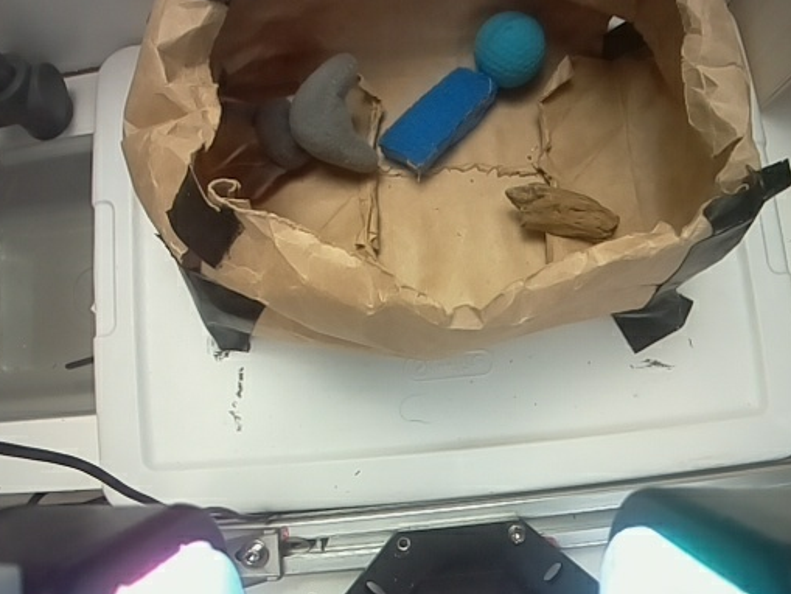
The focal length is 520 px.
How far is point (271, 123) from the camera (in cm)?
28.3
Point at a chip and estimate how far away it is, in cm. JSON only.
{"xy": [563, 212], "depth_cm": 28.8}
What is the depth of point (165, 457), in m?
0.310
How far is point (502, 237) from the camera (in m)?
0.294
